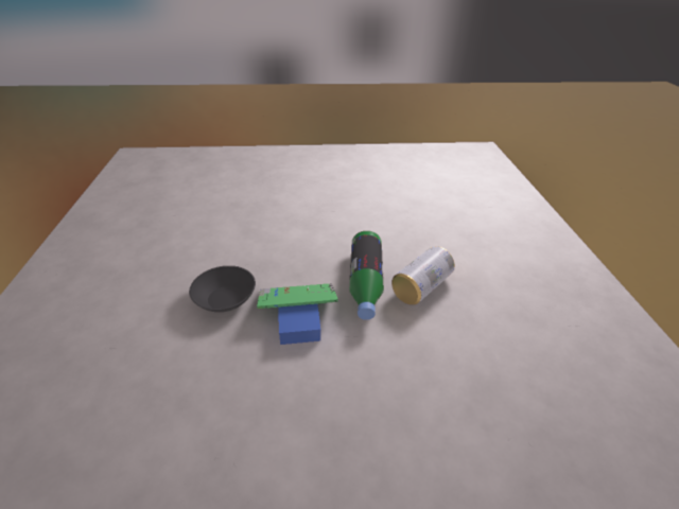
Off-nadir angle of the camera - 52°
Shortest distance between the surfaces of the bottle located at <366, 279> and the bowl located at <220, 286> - 17.1 cm
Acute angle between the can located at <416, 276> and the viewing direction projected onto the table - 43°
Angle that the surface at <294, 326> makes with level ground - 2°
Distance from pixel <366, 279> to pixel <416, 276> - 8.9 cm
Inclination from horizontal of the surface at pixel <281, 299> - 23°
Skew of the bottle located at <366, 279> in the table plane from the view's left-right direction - 87°
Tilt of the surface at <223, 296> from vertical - 90°
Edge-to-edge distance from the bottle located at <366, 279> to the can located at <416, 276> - 1.5 cm
